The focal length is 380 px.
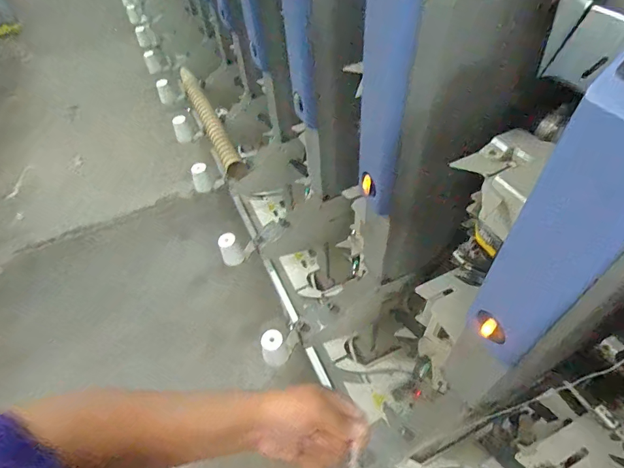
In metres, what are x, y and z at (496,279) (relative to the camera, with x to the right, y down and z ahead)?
(0.229, 0.056, 0.467)

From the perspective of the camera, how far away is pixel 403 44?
1.571ft

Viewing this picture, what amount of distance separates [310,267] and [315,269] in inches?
1.09

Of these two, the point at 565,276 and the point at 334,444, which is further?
the point at 565,276

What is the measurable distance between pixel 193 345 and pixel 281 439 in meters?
1.482

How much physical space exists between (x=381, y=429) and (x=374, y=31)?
2.460ft

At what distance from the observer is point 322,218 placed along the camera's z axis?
1.173 metres

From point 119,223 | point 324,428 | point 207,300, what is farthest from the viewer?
point 119,223

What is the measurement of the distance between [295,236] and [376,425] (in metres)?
0.579

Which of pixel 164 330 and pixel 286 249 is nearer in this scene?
pixel 286 249

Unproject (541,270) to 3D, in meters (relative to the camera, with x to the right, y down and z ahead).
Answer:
(0.251, 0.040, 0.411)

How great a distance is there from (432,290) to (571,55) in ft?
1.531

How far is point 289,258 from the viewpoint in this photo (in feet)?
5.189

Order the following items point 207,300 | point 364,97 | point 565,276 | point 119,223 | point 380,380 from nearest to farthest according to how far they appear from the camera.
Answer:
point 565,276
point 364,97
point 380,380
point 207,300
point 119,223

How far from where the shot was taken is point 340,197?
112.5 cm

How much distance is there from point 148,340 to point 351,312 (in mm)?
1203

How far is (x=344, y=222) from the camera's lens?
1.215 meters

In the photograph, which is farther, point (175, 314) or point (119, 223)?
point (119, 223)

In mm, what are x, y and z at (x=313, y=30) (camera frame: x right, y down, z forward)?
(4, -402, 747)

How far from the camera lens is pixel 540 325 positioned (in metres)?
0.446

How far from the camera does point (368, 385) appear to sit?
1.266 meters

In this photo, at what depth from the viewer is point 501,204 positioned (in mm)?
489

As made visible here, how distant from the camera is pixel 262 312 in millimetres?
1710
